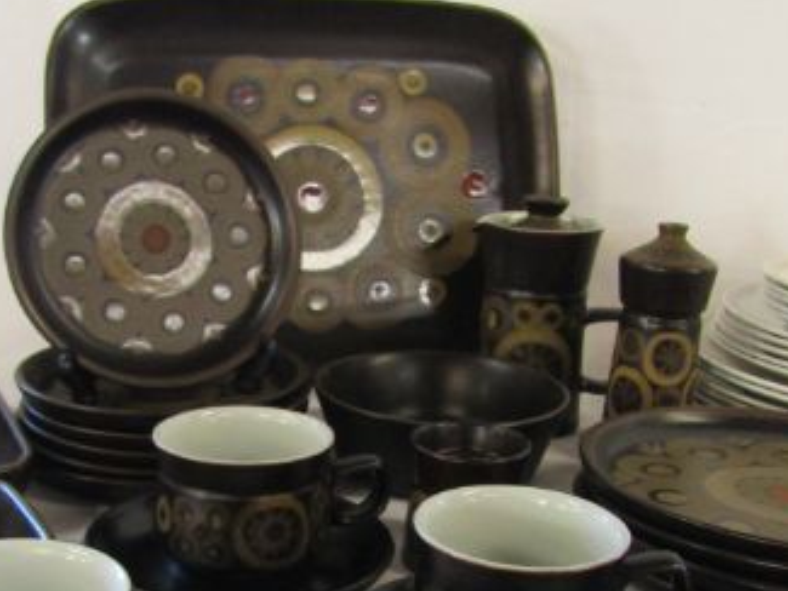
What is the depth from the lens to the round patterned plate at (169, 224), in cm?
94.6
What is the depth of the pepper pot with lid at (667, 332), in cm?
97.0
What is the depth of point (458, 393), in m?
0.966
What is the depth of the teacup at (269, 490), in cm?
72.3
